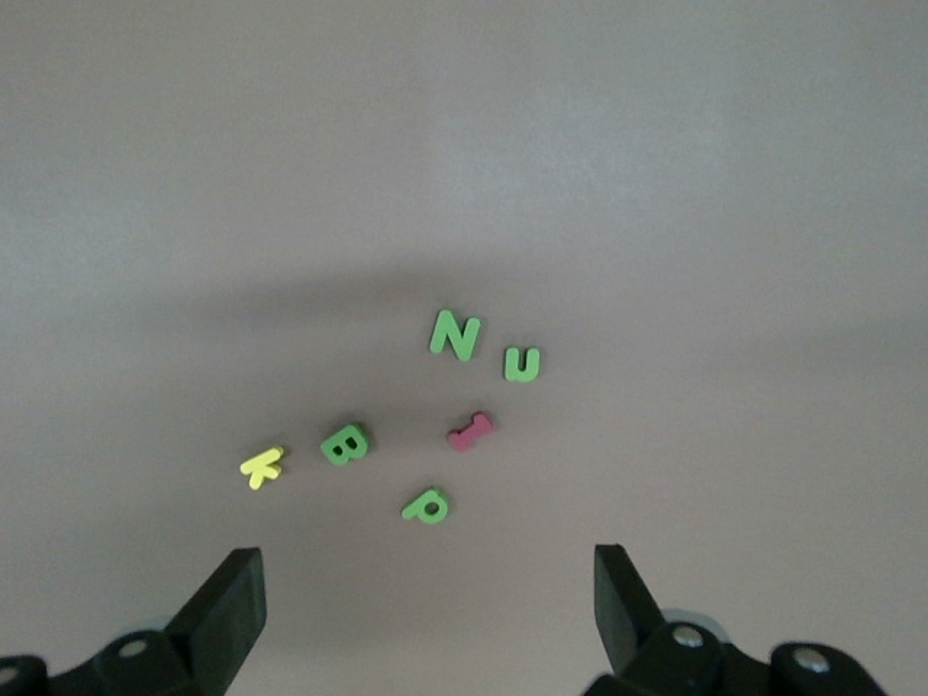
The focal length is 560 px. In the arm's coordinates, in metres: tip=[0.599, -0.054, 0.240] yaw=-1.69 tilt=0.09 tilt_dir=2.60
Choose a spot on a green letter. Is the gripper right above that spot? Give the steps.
Green letter: at (445, 332)
Going straight down, the gripper lands at: (461, 365)
Gap right in the picture ≈ -0.011 m
Gap up in the picture ≈ 0.025 m
Picture right, in the arm's axes = (cos(yaw), sin(yaw)) = (cos(-1.69), sin(-1.69)) = (-0.119, -0.993)
Picture up, in the arm's axes = (-sin(yaw), cos(yaw)) = (0.993, -0.119)
Move = gap right × picture right + gap up × picture up = -0.011 × (-0.119, -0.993) + 0.025 × (0.993, -0.119) = (0.026, 0.008) m
Target = tip + move = (0.599, -0.054) + (0.026, 0.008) = (0.625, -0.046) m
Length of the move = √(0.026² + 0.008²) = 0.027 m
Lined up (within 0.02 m)? 0.027 ≥ 0.02, so no
